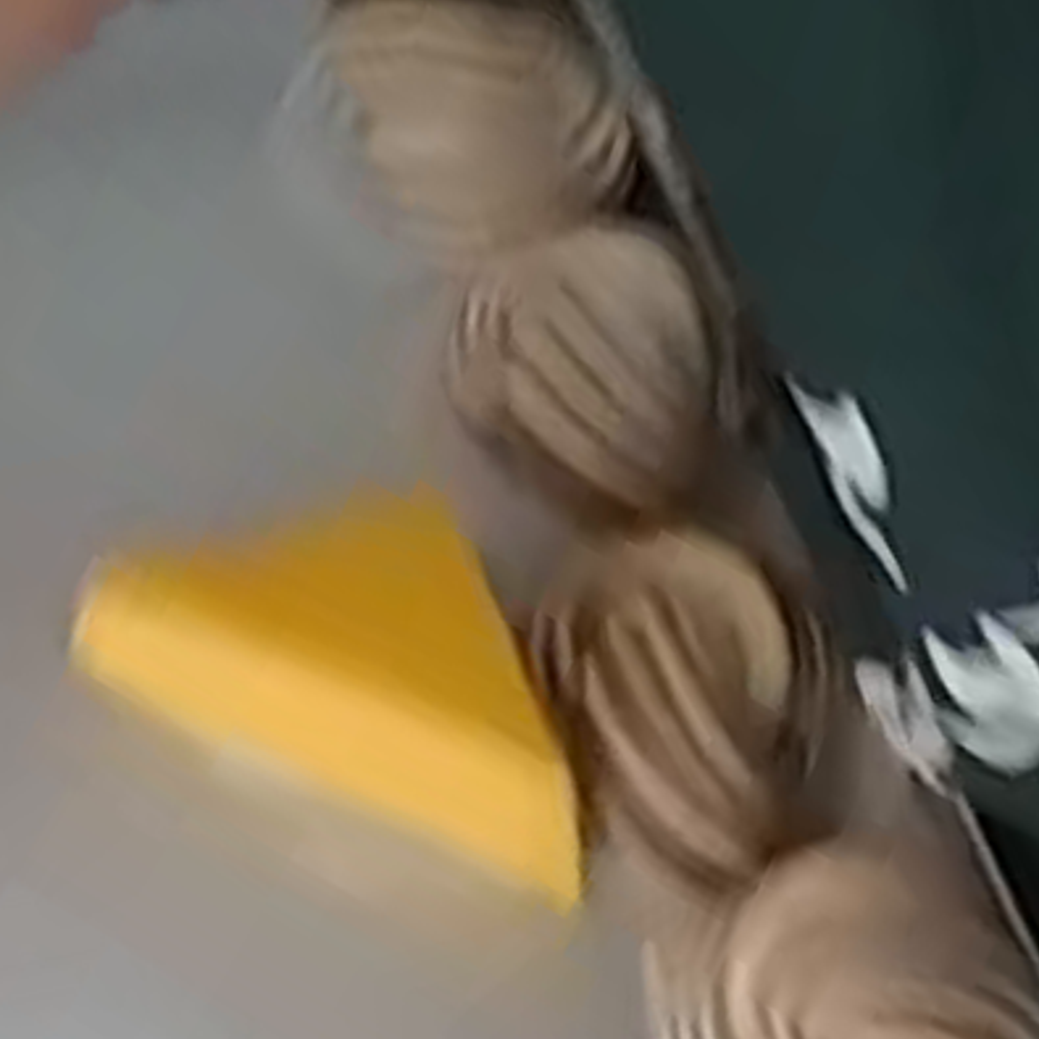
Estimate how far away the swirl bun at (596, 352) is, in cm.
50.0
